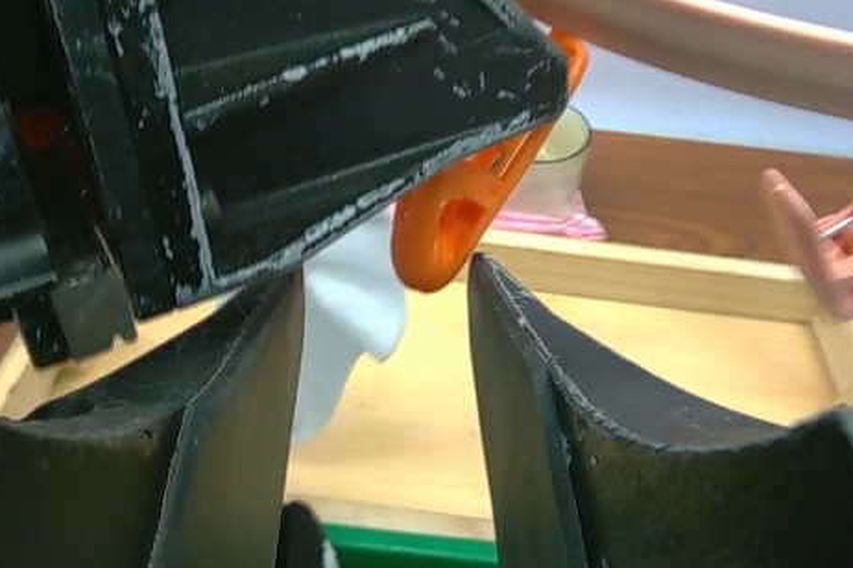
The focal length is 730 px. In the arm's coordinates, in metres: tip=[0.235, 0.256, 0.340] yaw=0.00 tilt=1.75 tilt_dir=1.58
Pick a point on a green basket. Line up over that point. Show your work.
Green basket: pixel (384, 563)
Going straight down, the gripper lands at: (382, 273)
Error right in the image: about 0.010 m
Error up in the image: about 0.055 m, ignoring height (the point only appears below the landing spot because of the viewpoint)
Image right, in the arm's axes = (cos(yaw), sin(yaw)) = (cos(0.00), sin(0.00)) = (1.000, 0.000)
Image up, in the arm's axes = (-sin(yaw), cos(yaw)) = (0.000, 1.000)
Move = error right * image right + error up * image up = 0.010 * (1.000, 0.000) + 0.055 * (0.000, 1.000) = (0.010, 0.055) m
Goal = tip + move = (0.235, 0.256) + (0.010, 0.055) = (0.245, 0.311) m
Distance to move = sqrt(0.010^2 + 0.055^2) = 0.056 m
Lined up before the move (within 0.02 m)? 0.056 >= 0.02, so no
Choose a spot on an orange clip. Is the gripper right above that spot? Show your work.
Orange clip: pixel (848, 253)
Going straight down, the gripper lands at: (382, 273)
Error right in the image: about 0.098 m
Error up in the image: about 0.005 m
Image right, in the arm's axes = (cos(yaw), sin(yaw)) = (cos(0.00), sin(0.00)) = (1.000, 0.000)
Image up, in the arm's axes = (-sin(yaw), cos(yaw)) = (0.000, 1.000)
Move = error right * image right + error up * image up = 0.098 * (1.000, 0.000) + 0.005 * (0.000, 1.000) = (0.098, 0.005) m
Goal = tip + move = (0.235, 0.256) + (0.098, 0.005) = (0.333, 0.261) m
Distance to move = sqrt(0.098^2 + 0.005^2) = 0.098 m
Lined up (within 0.02 m)? 0.098 >= 0.02, so no
